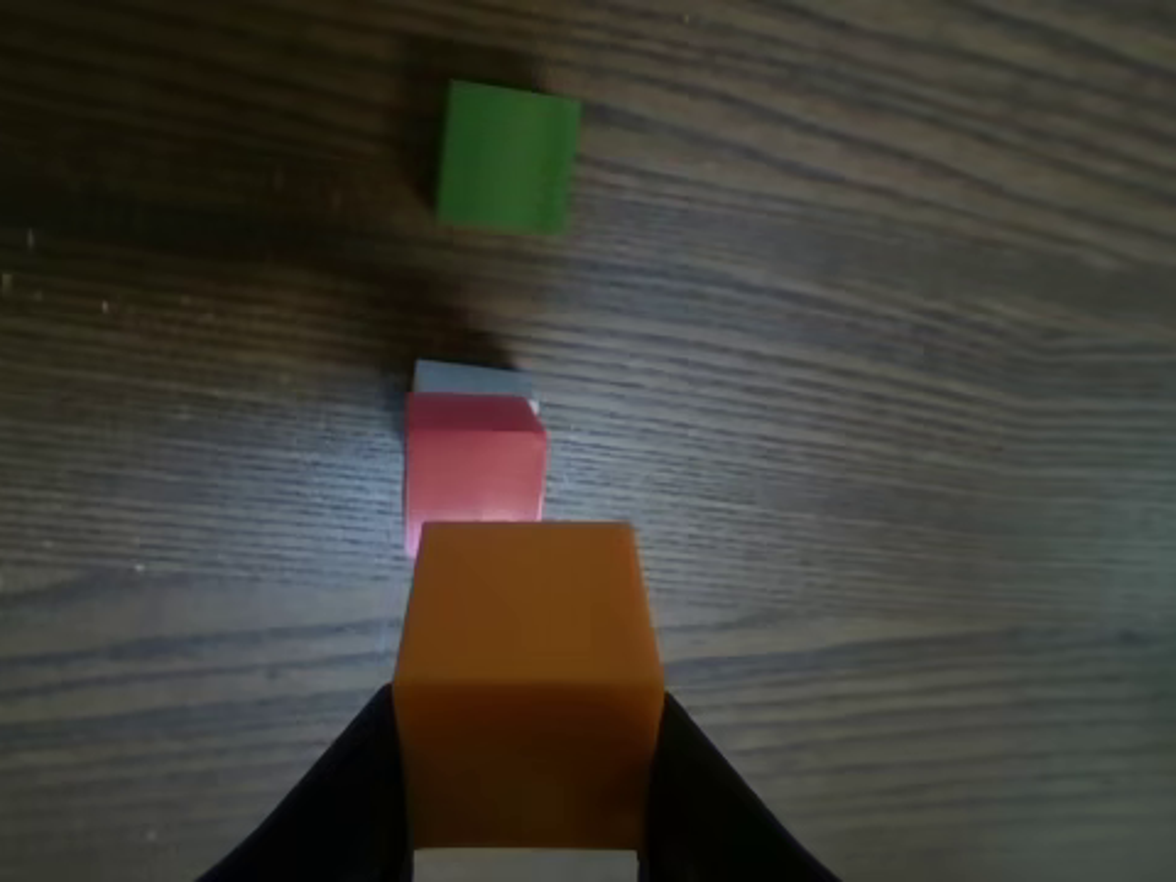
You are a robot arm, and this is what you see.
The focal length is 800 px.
Taking the red cube at <478, 466> as the reference, is the orange cube at <525, 643> farther or closer from the camera's point of view?
Closer
Looking at the frame, which way is the red cube at <478, 466> from the green cube at <505, 160>, up or down?
Down
depth check: moving the green cube at <505, 160> to the orange cube at <525, 643>, does it go closer to the camera or farther from it?
Closer
Does the green cube at <505, 160> measure more than 50 mm in width?
No
Take the red cube at <478, 466> as the reference point: in the frame, is the orange cube at <525, 643> up or down from it?
Down
